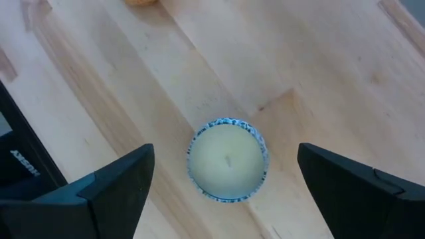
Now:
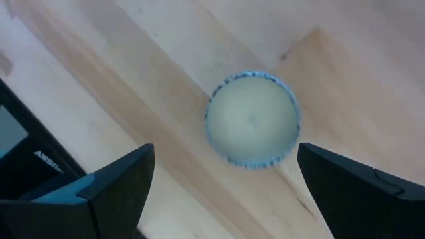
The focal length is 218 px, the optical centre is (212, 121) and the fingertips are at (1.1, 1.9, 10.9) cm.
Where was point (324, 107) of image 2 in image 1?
[290, 156]
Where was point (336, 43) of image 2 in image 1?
[306, 107]
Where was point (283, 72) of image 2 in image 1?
[260, 120]
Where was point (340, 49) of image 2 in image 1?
[309, 110]
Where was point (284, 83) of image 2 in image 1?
[258, 133]
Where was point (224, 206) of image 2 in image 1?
[194, 233]
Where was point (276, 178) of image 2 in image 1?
[243, 213]
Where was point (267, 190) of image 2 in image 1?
[234, 223]
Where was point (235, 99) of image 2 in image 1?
[215, 141]
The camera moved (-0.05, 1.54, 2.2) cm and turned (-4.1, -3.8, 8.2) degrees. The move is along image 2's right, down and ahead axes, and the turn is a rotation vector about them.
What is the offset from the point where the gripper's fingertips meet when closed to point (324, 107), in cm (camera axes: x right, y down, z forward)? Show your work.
Match in image 1: (290, 156)
Lens distortion: small
Corrected for the turn = (290, 156) rotated by (4.1, 3.8, -8.2) degrees = (309, 128)
Disparity in y = 128 − 107 = 21 px
Pixels from centre = 128 − 121 = 7 px
Depth = (focal length × move down − pixels from centre × move ahead) / disparity = (218 × 1.54 − 7 × 2.2) / 21 = (335.72 − 15.4) / 21 = 320.32 / 21 = 15.3 cm
Right of the camera = (x − centre x) × depth / focal length = (324 − 212) × 15.3 / 218 = 7.9 cm
Down from the camera = (y − centre y) × depth / focal length = (107 − 121) × 15.3 / 218 = -1.0 cm
From the fingertips = (right, down, depth) − fingertips = (7.9, -1.0, 15.3) − (1.1, 1.9, 10.9) = (6.8, -2.9, 4.4) cm
Between the fingers? no
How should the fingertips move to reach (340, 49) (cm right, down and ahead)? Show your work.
Match in image 1: (309, 110)
Lens distortion: small
Corrected for the turn = (309, 110) rotated by (4.1, 3.8, -8.2) degrees = (324, 78)
Disparity in y = 78 − 49 = 29 px
Pixels from centre = 78 − 121 = -43 px
Depth = (focal length × move down − pixels from centre × move ahead) / disparity = (218 × 1.54 − (-43) × 2.2) / 29 = (335.72 − (-94.6)) / 29 = 430.32 / 29 = 14.8 cm
Right of the camera ≈ 8.9 cm
Down from the camera ≈ -5.0 cm
From the fingertips = (right, down, depth) − fingertips = (8.9, -5.0, 14.8) − (1.1, 1.9, 10.9) = (7.8, -6.9, 3.9) cm
Between the fingers? no
